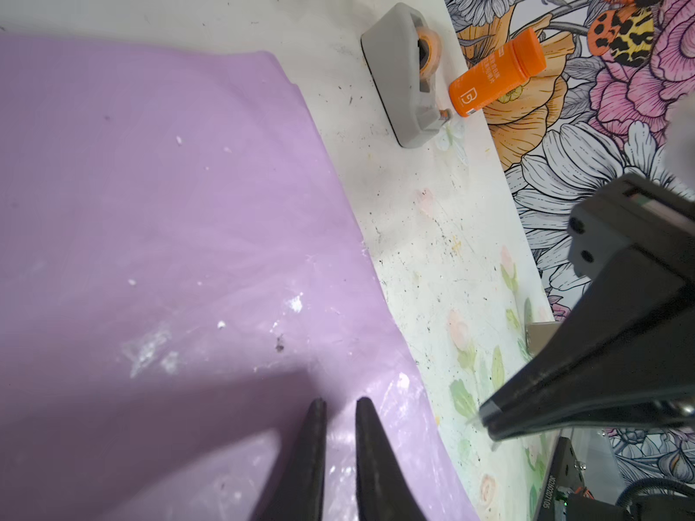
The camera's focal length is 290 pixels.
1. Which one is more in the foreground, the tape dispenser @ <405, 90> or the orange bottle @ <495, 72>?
It's the tape dispenser.
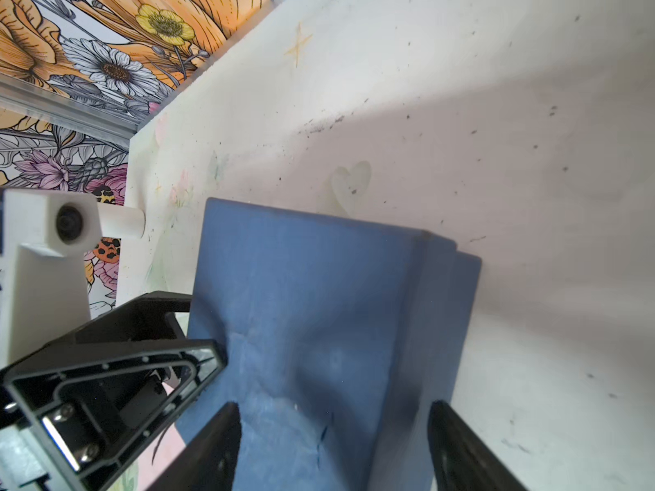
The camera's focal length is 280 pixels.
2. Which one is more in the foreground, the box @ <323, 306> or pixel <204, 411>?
It's the box @ <323, 306>.
